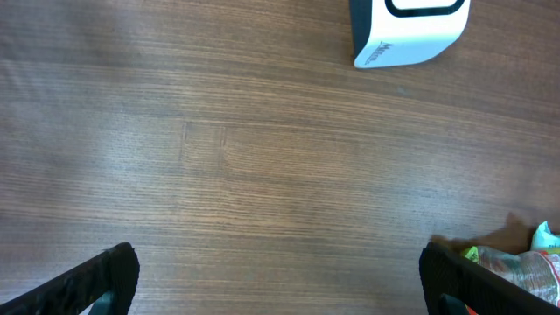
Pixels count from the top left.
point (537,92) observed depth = 323 mm.
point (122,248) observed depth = 88 mm.
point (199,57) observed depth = 269 mm.
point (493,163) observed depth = 315 mm.
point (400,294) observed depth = 299 mm.
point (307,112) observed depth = 284 mm.
